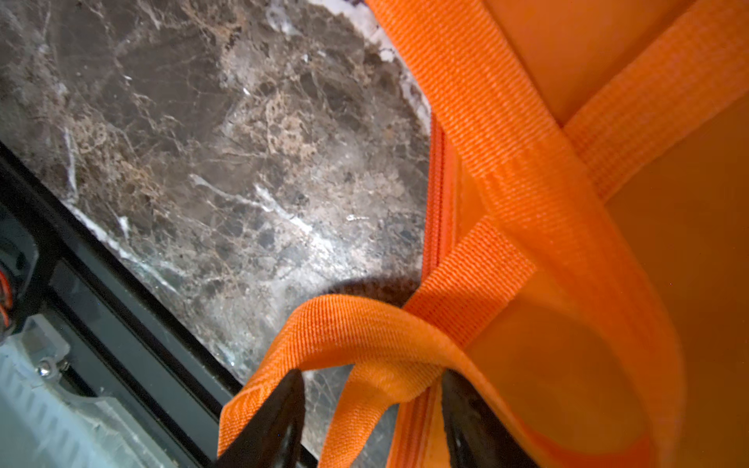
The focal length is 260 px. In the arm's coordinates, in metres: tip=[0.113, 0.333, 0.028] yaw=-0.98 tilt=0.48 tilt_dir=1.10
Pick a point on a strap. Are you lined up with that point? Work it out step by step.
Strap: at (506, 121)
Spot straight below the gripper: (380, 368)
Gap right in the picture: about 0.043 m
Gap up in the picture: about 0.086 m
Picture right, in the arm's axes = (cos(yaw), sin(yaw)) = (cos(-0.98), sin(-0.98)) = (0.557, -0.830)
Picture up, in the arm's axes = (-sin(yaw), cos(yaw)) = (0.830, 0.557)
Move = gap right * picture right + gap up * picture up = 0.043 * (0.557, -0.830) + 0.086 * (0.830, 0.557) = (0.095, 0.012) m
Target = tip + move = (0.113, 0.333) + (0.095, 0.012) = (0.208, 0.345) m
Length of the move = sqrt(0.095^2 + 0.012^2) = 0.096 m
Lined up (within 0.02 m)? 0.096 >= 0.02, so no
